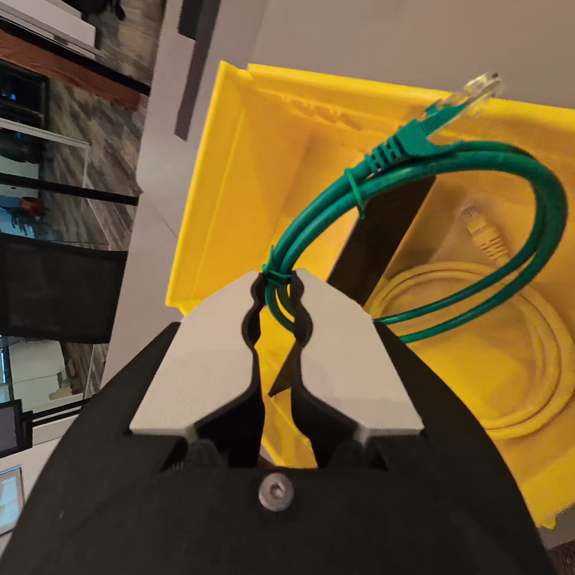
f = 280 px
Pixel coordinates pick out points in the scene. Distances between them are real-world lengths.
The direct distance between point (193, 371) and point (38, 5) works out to 4.103 m.
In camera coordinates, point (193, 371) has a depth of 0.074 m.
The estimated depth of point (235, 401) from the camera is 0.067 m.
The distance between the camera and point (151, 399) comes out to 0.067 m.
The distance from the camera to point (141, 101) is 2.240 m.
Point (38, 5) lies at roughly 2.500 m from the camera.
